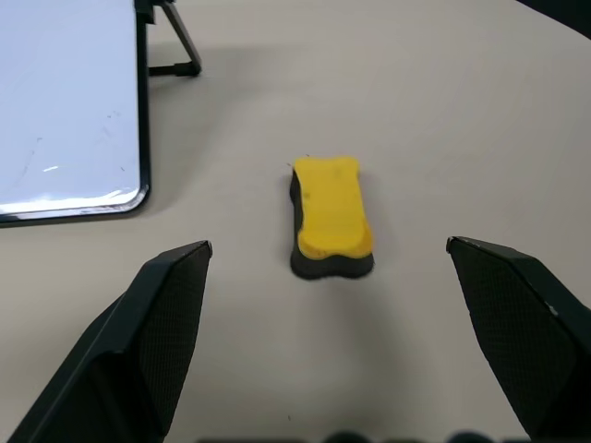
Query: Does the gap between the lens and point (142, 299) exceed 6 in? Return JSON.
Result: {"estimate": false}
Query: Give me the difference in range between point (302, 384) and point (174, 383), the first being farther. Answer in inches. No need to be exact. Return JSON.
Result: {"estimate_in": 3}
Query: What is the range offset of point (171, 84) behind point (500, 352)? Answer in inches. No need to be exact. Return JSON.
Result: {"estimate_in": 7}
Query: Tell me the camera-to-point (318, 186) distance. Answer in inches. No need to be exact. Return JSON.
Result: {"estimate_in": 7}
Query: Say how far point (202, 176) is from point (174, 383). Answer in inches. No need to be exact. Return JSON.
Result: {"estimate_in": 6}
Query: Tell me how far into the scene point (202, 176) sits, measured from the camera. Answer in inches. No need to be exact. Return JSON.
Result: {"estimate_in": 8}
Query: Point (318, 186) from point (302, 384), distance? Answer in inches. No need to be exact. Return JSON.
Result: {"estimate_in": 4}
